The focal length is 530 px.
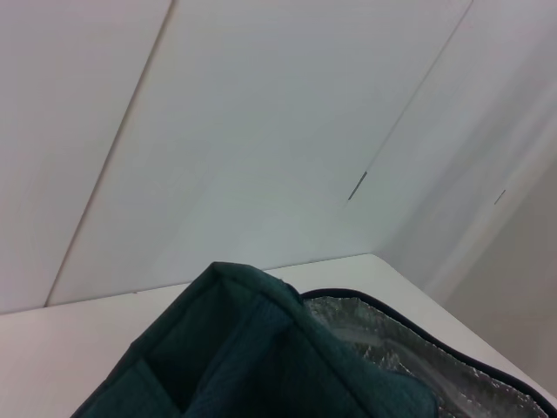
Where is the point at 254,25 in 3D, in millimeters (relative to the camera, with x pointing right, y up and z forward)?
(-13, 130, 372)

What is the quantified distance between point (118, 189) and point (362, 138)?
311 mm

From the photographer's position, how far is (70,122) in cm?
31.4

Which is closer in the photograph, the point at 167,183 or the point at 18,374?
the point at 18,374

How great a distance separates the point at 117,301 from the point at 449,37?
0.449 meters

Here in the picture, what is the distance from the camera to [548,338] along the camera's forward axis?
1.532 meters

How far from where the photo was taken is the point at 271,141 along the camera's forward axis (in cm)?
47.4

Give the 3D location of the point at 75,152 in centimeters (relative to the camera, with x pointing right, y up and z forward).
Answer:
(-12.2, 3.6, 33.0)

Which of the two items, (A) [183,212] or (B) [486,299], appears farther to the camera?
(B) [486,299]

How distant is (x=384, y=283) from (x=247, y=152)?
0.408 meters

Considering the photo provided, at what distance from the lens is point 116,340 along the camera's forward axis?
1.348ft

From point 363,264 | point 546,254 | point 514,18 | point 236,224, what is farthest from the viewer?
point 546,254

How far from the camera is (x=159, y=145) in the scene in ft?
1.242

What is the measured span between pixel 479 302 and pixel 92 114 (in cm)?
156.2

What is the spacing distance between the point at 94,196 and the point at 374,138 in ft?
1.170

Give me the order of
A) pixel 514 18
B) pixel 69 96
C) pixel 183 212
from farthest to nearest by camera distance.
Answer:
pixel 514 18 → pixel 183 212 → pixel 69 96

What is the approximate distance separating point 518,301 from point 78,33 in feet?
5.204

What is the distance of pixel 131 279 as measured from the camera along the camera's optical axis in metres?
0.455

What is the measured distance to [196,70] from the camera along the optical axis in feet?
1.177

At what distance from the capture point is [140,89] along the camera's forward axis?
13.22 inches

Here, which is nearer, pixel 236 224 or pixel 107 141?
pixel 107 141

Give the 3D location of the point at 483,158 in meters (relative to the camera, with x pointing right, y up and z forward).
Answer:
(0.395, 0.099, 1.004)

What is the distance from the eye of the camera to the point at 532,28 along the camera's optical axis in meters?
0.757
